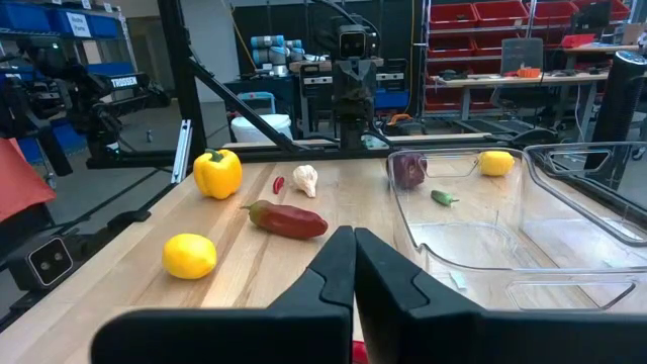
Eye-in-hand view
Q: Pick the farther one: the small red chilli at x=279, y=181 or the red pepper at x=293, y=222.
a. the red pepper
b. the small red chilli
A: b
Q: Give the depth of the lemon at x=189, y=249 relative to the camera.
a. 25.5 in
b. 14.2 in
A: b
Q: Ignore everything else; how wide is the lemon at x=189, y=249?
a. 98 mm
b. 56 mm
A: b
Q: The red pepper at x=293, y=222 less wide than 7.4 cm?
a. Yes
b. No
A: a
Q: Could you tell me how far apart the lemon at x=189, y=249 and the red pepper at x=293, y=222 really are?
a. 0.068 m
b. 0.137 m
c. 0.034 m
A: b
